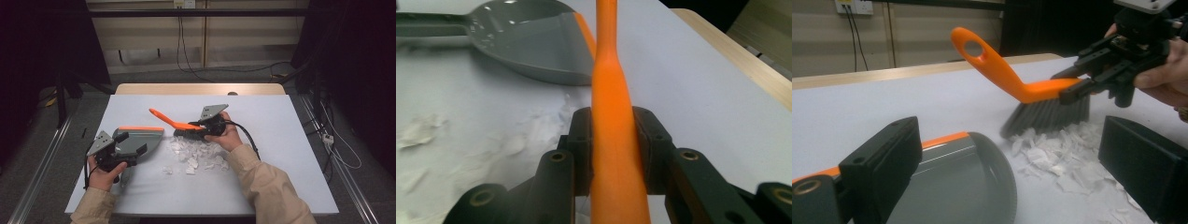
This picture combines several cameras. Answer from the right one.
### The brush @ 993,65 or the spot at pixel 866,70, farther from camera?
the spot at pixel 866,70

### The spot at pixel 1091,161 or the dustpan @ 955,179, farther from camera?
the spot at pixel 1091,161

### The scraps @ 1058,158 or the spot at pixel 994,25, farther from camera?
the spot at pixel 994,25

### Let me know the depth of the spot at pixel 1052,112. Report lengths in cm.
about 27.8 centimetres

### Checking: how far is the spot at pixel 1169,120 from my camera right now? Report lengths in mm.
about 373 millimetres

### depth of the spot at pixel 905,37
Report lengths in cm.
about 138.1 centimetres

